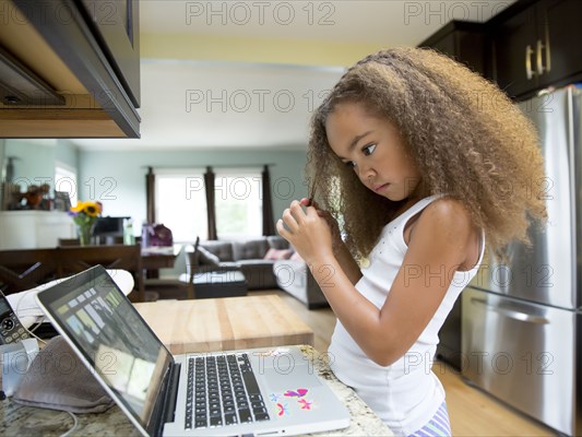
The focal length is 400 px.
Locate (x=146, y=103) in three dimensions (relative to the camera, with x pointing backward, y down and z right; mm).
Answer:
(-1637, -470, -588)

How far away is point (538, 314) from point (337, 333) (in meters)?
1.65

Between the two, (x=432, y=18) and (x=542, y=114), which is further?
(x=432, y=18)

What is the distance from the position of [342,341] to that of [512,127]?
49 centimetres

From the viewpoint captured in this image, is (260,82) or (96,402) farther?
(260,82)

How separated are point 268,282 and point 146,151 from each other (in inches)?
127

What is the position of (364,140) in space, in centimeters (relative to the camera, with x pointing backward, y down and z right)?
(-69, -13, 13)

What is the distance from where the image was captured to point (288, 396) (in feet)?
1.81

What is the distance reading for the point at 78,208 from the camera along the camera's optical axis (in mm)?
2752

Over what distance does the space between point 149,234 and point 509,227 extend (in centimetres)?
453

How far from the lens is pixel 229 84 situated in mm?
3612

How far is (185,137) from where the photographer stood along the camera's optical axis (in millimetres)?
6179

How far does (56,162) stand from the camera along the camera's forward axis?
5184mm

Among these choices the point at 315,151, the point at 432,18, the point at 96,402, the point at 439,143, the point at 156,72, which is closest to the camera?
the point at 96,402

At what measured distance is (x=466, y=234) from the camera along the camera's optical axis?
61cm

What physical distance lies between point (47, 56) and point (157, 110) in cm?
369

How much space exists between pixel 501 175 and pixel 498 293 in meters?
1.76

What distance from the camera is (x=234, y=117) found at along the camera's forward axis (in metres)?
5.01

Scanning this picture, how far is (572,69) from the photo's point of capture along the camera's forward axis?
2.00m

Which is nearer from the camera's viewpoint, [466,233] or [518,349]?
[466,233]

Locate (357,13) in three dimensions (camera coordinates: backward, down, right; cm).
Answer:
(-242, -124, 40)

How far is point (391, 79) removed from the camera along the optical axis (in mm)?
675

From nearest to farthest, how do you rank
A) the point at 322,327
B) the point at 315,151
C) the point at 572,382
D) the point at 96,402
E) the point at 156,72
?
the point at 96,402 → the point at 315,151 → the point at 572,382 → the point at 156,72 → the point at 322,327
